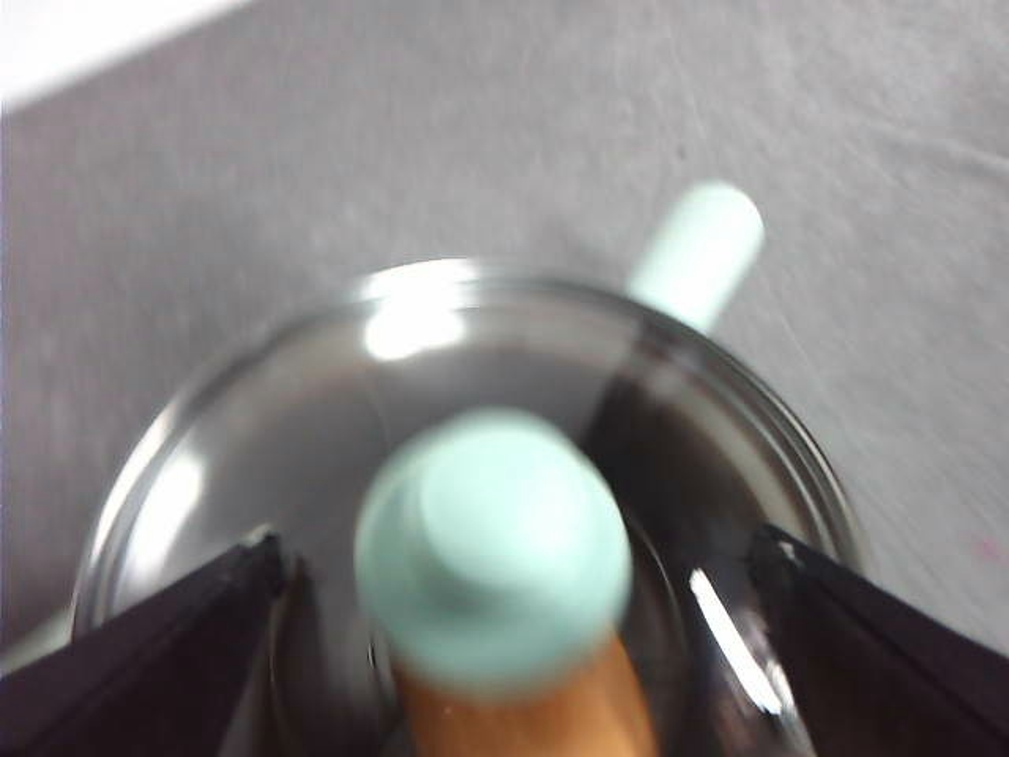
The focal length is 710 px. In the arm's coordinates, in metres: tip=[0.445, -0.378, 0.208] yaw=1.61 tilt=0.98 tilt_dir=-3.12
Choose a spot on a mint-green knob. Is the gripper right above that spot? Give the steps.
Mint-green knob: at (492, 551)
Going straight down, the gripper lands at: (522, 551)
Error right in the picture ≈ -0.005 m
Error up in the picture ≈ -0.006 m
Picture right, in the arm's axes = (cos(yaw), sin(yaw)) = (cos(1.61), sin(1.61)) = (-0.039, 0.999)
Picture up, in the arm's axes = (-sin(yaw), cos(yaw)) = (-0.999, -0.039)
Move = error right · picture right + error up · picture up = -0.005 · (-0.039, 0.999) + (-0.006) · (-0.999, -0.039) = (0.006, -0.005) m
Goal = tip + move = (0.445, -0.378) + (0.006, -0.005) = (0.451, -0.383) m
Distance to move = √(0.006² + (-0.005)²) = 0.008 m
Lined up (within 0.02 m)? 0.008 < 0.02, so yes
